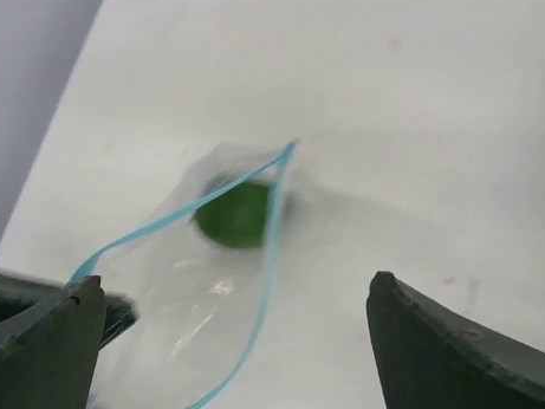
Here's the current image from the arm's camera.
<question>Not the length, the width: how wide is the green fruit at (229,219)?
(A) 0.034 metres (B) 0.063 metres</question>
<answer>(B) 0.063 metres</answer>
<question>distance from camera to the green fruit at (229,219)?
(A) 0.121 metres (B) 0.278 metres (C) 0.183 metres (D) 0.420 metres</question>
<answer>(D) 0.420 metres</answer>
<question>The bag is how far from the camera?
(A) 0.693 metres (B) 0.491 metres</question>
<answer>(B) 0.491 metres</answer>
